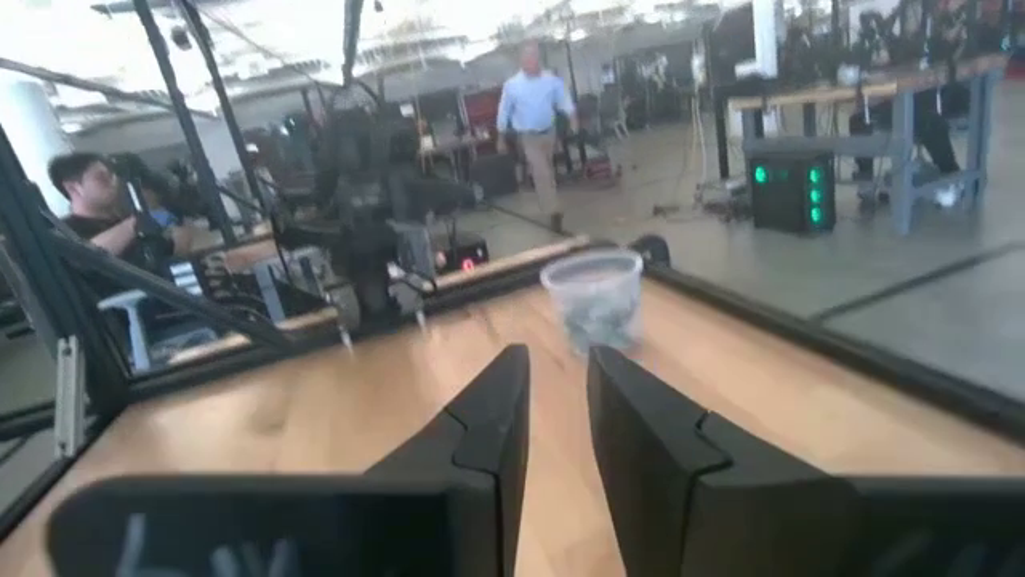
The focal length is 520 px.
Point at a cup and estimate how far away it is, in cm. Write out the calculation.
Pixel: (593, 297)
Opposite edges: (560, 316), (641, 287)
Apparent span = sqrt((641 - 560)^2 + (316 - 287)^2) = 86 px
Actual span ≈ 8.6 cm
Depth = focal length * actual span / apparent span = 520 * 8.6 / 86 = 52.0 cm
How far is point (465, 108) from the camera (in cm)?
486.0
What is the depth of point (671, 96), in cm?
479.0
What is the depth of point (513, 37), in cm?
467.2
